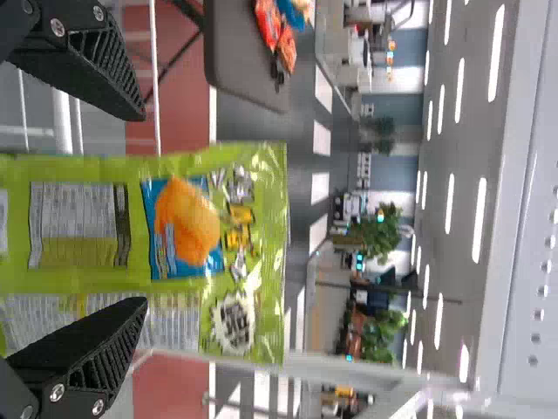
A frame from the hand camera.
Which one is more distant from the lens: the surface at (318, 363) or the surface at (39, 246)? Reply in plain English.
The surface at (318, 363) is more distant.
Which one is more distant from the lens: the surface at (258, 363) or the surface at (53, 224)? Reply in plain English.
The surface at (258, 363) is more distant.
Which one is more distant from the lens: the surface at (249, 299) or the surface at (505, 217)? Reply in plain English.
The surface at (249, 299) is more distant.
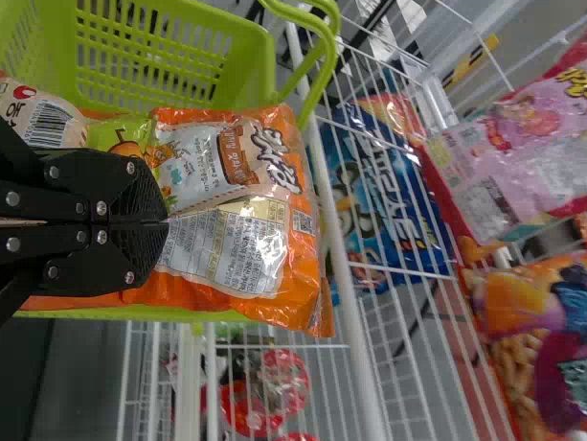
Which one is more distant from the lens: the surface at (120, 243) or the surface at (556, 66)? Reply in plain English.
The surface at (556, 66) is more distant.
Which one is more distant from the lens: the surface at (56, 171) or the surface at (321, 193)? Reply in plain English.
The surface at (321, 193) is more distant.
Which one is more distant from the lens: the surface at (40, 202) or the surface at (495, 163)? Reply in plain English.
The surface at (495, 163) is more distant.
